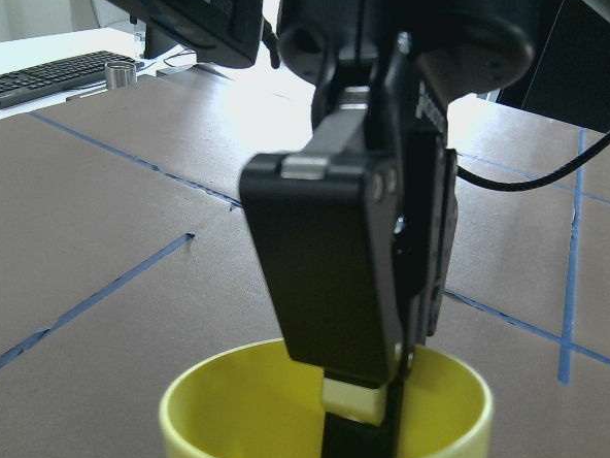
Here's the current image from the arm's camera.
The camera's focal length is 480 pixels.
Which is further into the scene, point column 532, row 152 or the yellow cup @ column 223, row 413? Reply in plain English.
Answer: Of point column 532, row 152 and the yellow cup @ column 223, row 413, the more remote from the camera is point column 532, row 152.
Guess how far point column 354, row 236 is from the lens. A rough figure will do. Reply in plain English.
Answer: Measured from the camera, point column 354, row 236 is 12cm away.
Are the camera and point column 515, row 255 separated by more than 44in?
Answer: No
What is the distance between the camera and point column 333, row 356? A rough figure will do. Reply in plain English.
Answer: From the viewpoint of this photo, point column 333, row 356 is 13cm away.
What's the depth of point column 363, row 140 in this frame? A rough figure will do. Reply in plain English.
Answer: The depth of point column 363, row 140 is 13cm.
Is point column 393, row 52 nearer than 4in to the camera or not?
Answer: No
